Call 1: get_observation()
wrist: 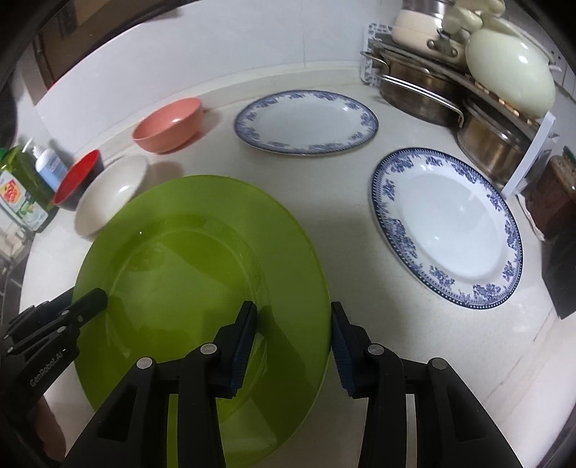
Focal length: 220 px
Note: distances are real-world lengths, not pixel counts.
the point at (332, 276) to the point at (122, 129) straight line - 47.1 cm.
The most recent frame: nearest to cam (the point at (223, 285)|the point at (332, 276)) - The point at (223, 285).
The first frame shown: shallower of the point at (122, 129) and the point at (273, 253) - The point at (273, 253).
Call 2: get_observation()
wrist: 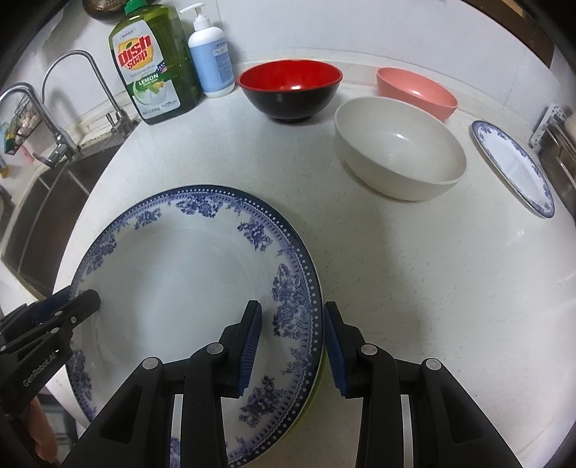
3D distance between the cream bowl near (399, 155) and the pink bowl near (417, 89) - 17.1 cm.
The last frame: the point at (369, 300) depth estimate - 14.4 cm.
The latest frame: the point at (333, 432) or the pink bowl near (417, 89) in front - The point at (333, 432).
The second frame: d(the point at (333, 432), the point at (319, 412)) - 1.9 cm.
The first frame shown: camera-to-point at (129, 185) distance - 23.3 cm.
